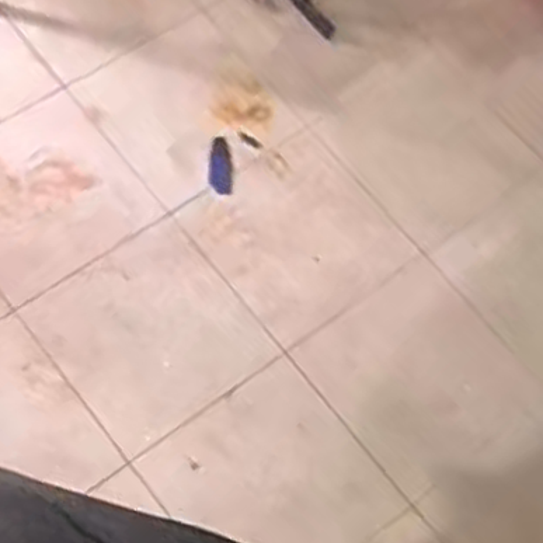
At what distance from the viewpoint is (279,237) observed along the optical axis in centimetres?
145.0

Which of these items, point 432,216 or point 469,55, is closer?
point 432,216

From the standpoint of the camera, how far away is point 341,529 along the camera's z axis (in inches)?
49.65

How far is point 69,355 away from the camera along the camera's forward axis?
4.368ft

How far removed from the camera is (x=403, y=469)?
4.145 ft

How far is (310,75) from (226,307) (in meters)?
0.47

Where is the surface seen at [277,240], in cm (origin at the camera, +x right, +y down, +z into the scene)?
(0.8, -4.8, 144.7)

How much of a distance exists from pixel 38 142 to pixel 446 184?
0.68 metres

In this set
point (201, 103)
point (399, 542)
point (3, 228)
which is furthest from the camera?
point (201, 103)

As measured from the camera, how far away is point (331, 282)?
1429mm

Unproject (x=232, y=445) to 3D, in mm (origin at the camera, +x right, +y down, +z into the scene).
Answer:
(-58, 259, 1313)

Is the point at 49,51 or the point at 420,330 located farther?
the point at 49,51

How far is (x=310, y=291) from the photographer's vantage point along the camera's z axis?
4.660 ft

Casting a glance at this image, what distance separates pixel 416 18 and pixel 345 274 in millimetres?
543

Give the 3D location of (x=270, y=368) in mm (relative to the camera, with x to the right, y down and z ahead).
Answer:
(-2, 148, 1362)

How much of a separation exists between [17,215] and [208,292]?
0.33 metres

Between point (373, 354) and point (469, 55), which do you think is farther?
point (469, 55)

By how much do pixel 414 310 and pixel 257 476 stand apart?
0.36m

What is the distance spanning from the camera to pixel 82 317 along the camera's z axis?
4.434ft

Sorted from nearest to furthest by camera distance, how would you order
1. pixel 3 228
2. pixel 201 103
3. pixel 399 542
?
1. pixel 399 542
2. pixel 3 228
3. pixel 201 103

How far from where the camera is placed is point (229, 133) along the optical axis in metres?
1.52

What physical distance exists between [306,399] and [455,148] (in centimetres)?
53.3

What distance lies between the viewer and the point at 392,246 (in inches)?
58.26
